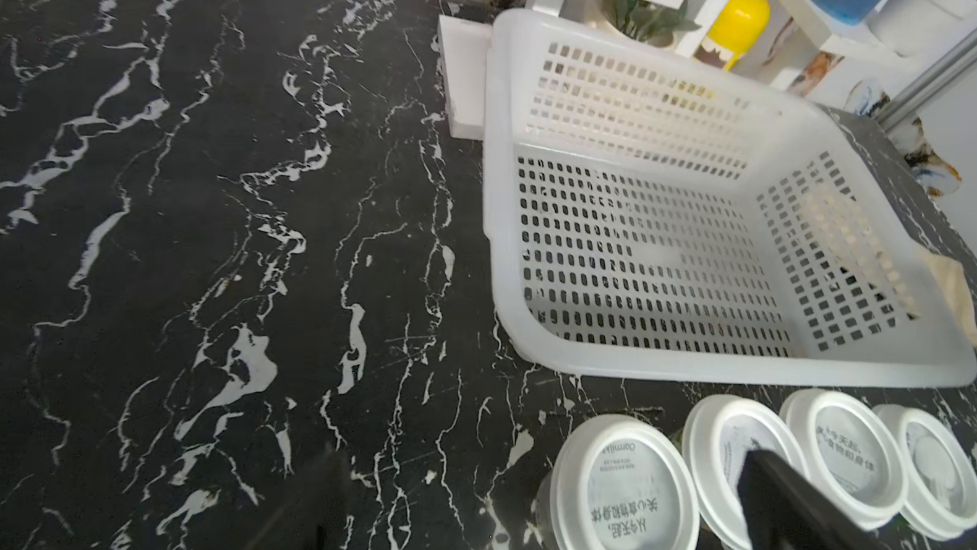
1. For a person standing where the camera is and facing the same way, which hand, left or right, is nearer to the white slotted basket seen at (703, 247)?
Right
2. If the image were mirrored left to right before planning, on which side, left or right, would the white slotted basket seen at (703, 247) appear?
Left
